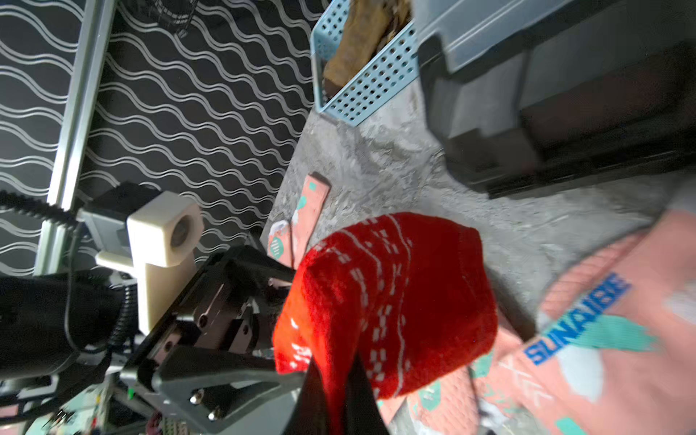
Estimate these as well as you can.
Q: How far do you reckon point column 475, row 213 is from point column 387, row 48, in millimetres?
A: 237 millimetres
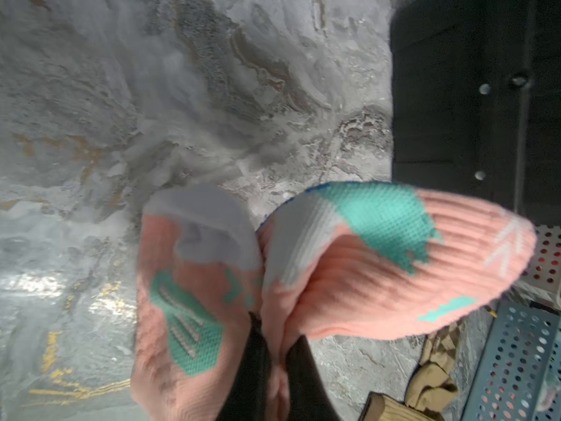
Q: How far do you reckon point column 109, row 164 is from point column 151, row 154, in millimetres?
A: 24 millimetres
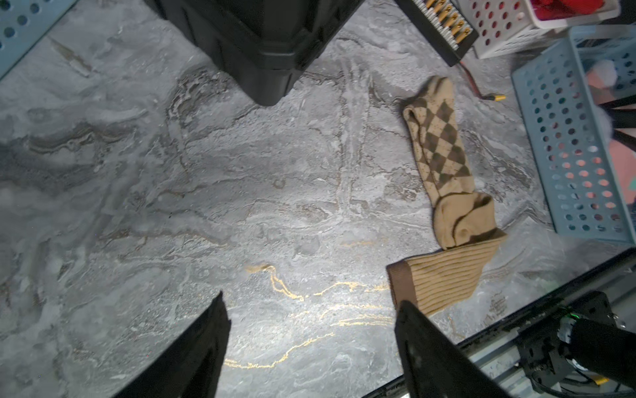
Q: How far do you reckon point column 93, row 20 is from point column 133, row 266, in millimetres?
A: 249 millimetres
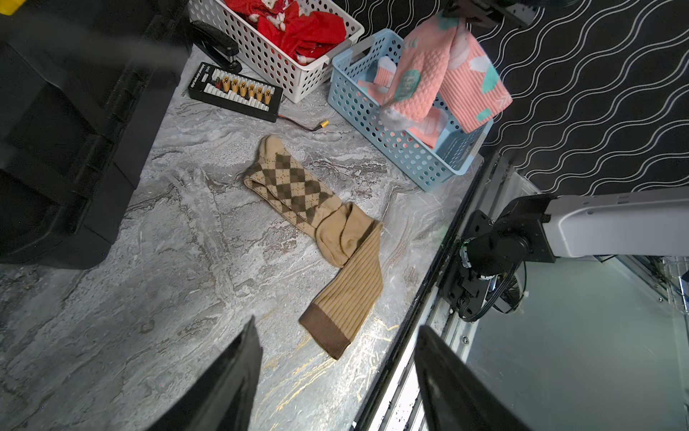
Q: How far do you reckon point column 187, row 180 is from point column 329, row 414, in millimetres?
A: 340 millimetres
